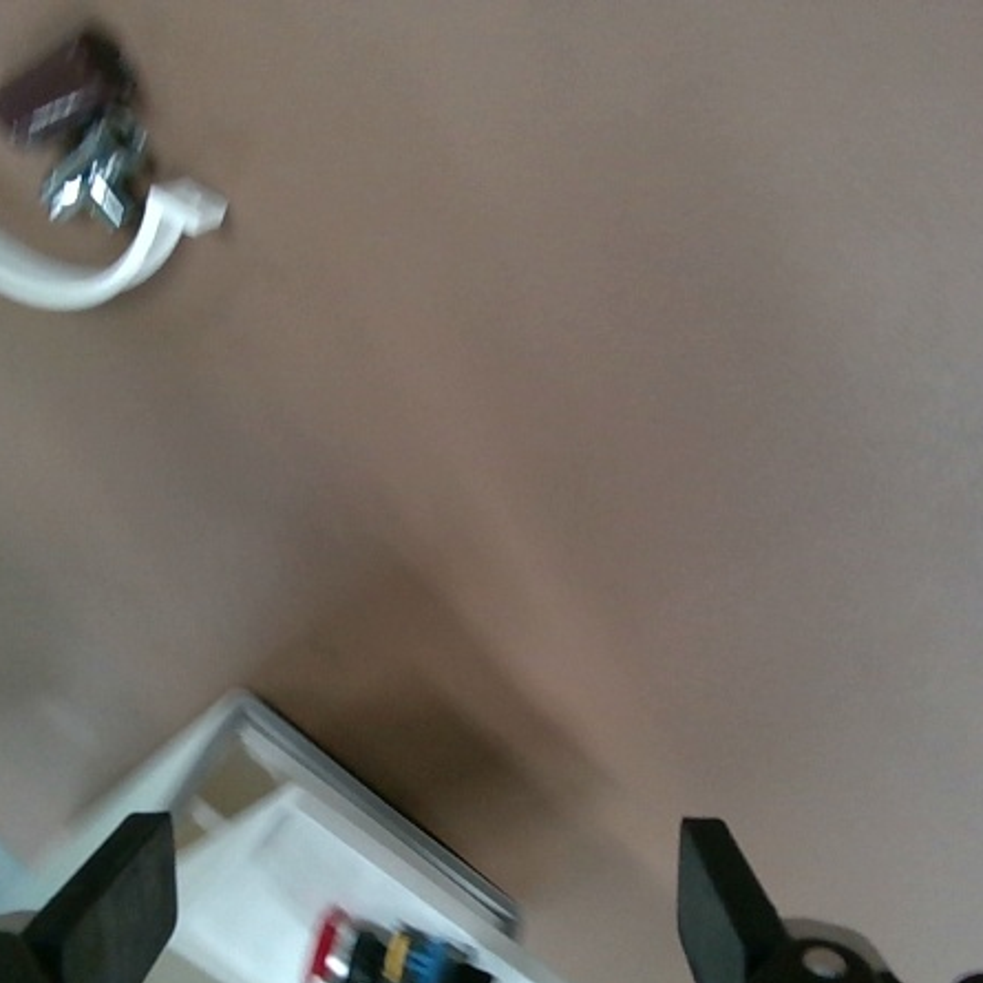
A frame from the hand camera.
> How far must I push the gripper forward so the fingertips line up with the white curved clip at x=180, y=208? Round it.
0.23 m.
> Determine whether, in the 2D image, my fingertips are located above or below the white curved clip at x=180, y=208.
Below.
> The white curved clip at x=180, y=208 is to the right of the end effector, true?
No.
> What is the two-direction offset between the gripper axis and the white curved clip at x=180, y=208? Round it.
Left 0.12 m; up 0.19 m.
